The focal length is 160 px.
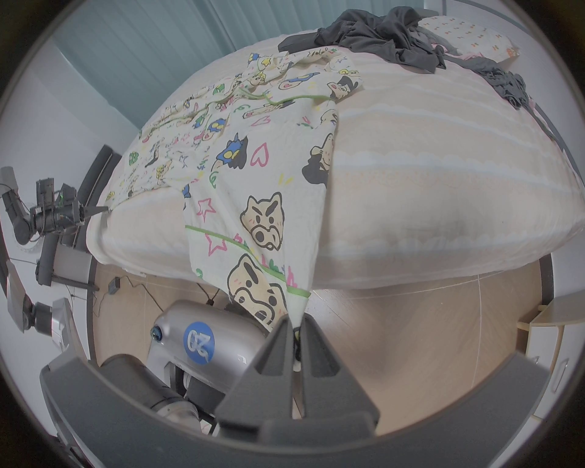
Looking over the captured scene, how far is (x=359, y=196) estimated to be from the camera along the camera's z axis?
0.113m

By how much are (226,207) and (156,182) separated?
0.560ft

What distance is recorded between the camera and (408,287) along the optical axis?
1.370ft

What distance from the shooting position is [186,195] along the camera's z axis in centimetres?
14.0

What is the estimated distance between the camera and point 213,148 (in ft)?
0.521

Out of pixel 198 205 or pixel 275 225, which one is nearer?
pixel 275 225

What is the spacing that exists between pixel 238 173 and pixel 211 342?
13.25 inches

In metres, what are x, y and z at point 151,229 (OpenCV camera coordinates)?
(-0.193, -0.006, 0.172)

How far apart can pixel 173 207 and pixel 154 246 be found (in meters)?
0.069

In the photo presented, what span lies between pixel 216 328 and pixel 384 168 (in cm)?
39.1

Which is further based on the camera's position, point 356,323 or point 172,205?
point 356,323

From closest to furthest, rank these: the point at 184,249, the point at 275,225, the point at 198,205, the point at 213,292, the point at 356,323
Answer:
the point at 275,225 < the point at 198,205 < the point at 184,249 < the point at 356,323 < the point at 213,292

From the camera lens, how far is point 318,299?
482 millimetres

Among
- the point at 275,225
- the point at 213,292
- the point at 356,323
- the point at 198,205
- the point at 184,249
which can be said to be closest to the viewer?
the point at 275,225

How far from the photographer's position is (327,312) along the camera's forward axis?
0.463m

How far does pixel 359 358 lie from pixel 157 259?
58.1 cm

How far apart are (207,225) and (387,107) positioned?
0.225m

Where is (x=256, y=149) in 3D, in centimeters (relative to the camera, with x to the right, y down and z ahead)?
(-3.0, -7.1, 12.0)

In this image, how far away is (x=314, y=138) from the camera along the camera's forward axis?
11.2 centimetres

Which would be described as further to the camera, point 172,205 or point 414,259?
point 172,205

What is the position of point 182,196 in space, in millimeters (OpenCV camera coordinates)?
(-126, -43, 157)

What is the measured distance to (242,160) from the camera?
0.127 meters

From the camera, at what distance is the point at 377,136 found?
0.121 meters
